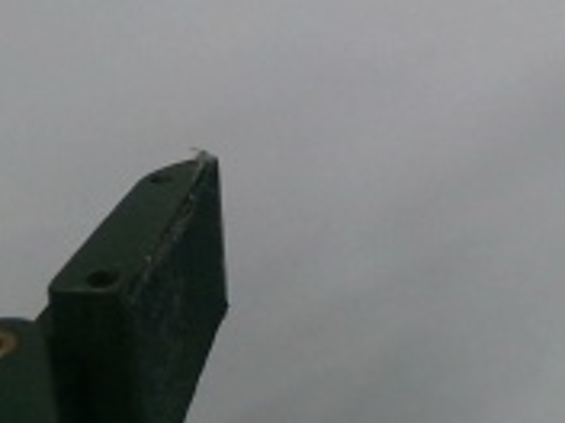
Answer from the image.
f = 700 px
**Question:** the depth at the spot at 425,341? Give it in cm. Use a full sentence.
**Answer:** The estimated depth of the spot at 425,341 from the camera is 15.8 cm.

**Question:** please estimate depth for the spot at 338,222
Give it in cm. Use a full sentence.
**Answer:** The estimated depth of the spot at 338,222 from the camera is 17.6 cm.

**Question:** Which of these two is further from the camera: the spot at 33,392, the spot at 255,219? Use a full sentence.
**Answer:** When the spot at 33,392 and the spot at 255,219 are compared by camera distance, the farther is the spot at 255,219.

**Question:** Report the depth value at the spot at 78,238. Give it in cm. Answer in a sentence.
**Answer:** The distance from the camera to the spot at 78,238 comes out to 17.5 cm.

